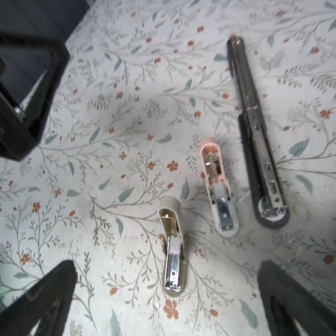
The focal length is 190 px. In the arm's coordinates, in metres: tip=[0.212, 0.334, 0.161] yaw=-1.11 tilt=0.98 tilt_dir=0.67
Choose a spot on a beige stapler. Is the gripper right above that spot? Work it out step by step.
Beige stapler: at (172, 247)
Spot straight below the gripper: (203, 269)
Error right in the image: about -0.032 m
Error up in the image: about 0.023 m
Image right, in the arm's axes = (cos(yaw), sin(yaw)) = (cos(-1.11), sin(-1.11)) = (0.445, -0.896)
Image up, in the arm's axes = (-sin(yaw), cos(yaw)) = (0.896, 0.445)
Move = error right * image right + error up * image up = -0.032 * (0.445, -0.896) + 0.023 * (0.896, 0.445) = (0.006, 0.039) m
Target = tip + move = (0.212, 0.334) + (0.006, 0.039) = (0.218, 0.373) m
Length of the move = sqrt(0.006^2 + 0.039^2) = 0.039 m
Lined up (within 0.02 m)? 0.039 >= 0.02, so no
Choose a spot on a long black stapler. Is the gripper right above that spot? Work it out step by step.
Long black stapler: at (254, 139)
Spot straight below the gripper: (203, 269)
Error right in the image: about 0.081 m
Error up in the image: about 0.137 m
Image right, in the arm's axes = (cos(yaw), sin(yaw)) = (cos(-1.11), sin(-1.11)) = (0.445, -0.896)
Image up, in the arm's axes = (-sin(yaw), cos(yaw)) = (0.896, 0.445)
Move = error right * image right + error up * image up = 0.081 * (0.445, -0.896) + 0.137 * (0.896, 0.445) = (0.159, -0.012) m
Target = tip + move = (0.212, 0.334) + (0.159, -0.012) = (0.371, 0.322) m
Length of the move = sqrt(0.159^2 + (-0.012)^2) = 0.159 m
Lined up (within 0.02 m)? 0.159 >= 0.02, so no
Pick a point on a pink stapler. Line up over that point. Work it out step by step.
Pink stapler: at (218, 186)
Spot straight below the gripper: (203, 269)
Error right in the image: about 0.030 m
Error up in the image: about 0.085 m
Image right, in the arm's axes = (cos(yaw), sin(yaw)) = (cos(-1.11), sin(-1.11)) = (0.445, -0.896)
Image up, in the arm's axes = (-sin(yaw), cos(yaw)) = (0.896, 0.445)
Move = error right * image right + error up * image up = 0.030 * (0.445, -0.896) + 0.085 * (0.896, 0.445) = (0.090, 0.011) m
Target = tip + move = (0.212, 0.334) + (0.090, 0.011) = (0.302, 0.345) m
Length of the move = sqrt(0.090^2 + 0.011^2) = 0.091 m
Lined up before the move (within 0.02 m)? 0.091 >= 0.02, so no
